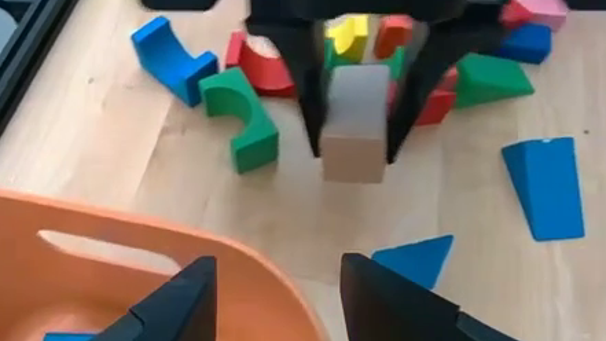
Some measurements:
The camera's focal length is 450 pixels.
Q: gripper aperture needed for the plain wooden arch block @ <353, 131>?
(A) 58 mm
(B) 27 mm
A: (B) 27 mm
Q: how long the blue block @ <540, 158> is?
(A) 60 mm
(B) 126 mm
(C) 560 mm
(D) 265 mm
A: (A) 60 mm
